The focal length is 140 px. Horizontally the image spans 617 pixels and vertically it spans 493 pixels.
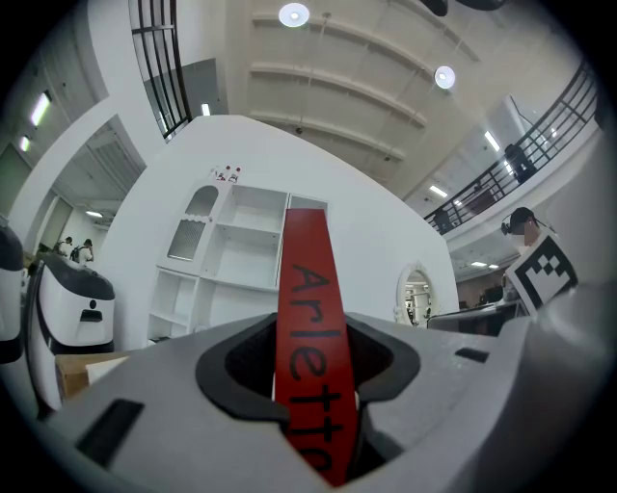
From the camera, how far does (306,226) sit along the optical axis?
0.14 metres

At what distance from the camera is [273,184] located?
1307 millimetres

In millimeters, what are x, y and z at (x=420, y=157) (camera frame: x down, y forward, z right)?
(-2804, 3622, 3630)

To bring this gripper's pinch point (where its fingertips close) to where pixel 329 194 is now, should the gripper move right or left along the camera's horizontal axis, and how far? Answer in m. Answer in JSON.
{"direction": "right", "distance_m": 0.205}

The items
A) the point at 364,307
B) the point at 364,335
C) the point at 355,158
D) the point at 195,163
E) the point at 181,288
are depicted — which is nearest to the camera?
the point at 364,335

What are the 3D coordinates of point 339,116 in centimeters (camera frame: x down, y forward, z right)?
(-388.8, 354.1, 94.9)

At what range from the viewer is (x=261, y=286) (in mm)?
707

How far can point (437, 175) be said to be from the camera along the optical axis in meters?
3.69

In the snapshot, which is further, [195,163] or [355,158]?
[355,158]

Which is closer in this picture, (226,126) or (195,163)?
(195,163)

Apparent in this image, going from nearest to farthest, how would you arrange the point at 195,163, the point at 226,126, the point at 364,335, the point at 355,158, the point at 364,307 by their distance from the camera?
1. the point at 364,335
2. the point at 364,307
3. the point at 195,163
4. the point at 226,126
5. the point at 355,158

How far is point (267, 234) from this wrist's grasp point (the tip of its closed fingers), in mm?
813

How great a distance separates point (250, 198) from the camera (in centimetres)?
104.6

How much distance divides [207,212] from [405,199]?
5957 millimetres

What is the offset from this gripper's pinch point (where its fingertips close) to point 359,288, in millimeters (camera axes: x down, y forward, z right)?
(297, 974, 388)

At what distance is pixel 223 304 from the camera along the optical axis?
0.83 metres

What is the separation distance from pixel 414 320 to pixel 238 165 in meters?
2.26

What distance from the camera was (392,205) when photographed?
168.8 cm

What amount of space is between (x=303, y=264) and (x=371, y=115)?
542.1cm

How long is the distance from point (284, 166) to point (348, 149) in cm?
426.9

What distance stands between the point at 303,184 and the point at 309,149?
758 millimetres

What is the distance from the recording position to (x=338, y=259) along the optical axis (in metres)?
1.15

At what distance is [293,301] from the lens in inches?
3.95

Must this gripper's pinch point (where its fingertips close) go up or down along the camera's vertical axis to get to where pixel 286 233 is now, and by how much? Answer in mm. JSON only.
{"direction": "up", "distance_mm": 63}

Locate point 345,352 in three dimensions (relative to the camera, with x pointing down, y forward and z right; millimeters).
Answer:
(70, 79, 24)

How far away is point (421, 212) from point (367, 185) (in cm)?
532.4
